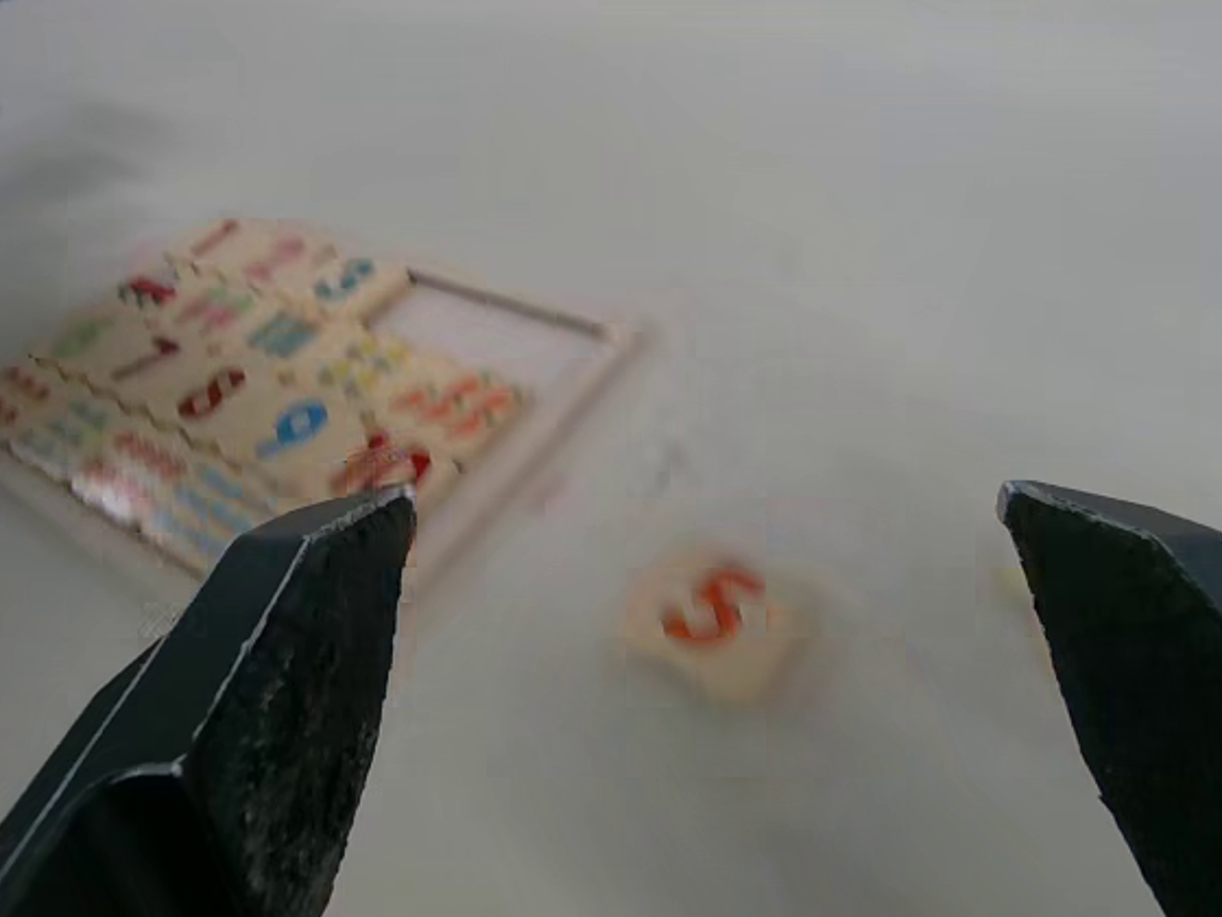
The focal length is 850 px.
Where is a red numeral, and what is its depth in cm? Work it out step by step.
Location: (206, 398)
Edges: (181, 416), (242, 374)
Apparent size = √((242 - 181)² + (416 - 374)²) = 74 px
Actual size ≈ 2.1 cm
Depth = focal length × actual size / apparent size = 850 × 2.1 / 74 = 24.1 cm
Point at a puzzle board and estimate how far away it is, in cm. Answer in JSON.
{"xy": [269, 374], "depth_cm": 25.1}
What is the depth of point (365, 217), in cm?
31.0
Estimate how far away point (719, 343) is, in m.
0.230
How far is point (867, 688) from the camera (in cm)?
15.7
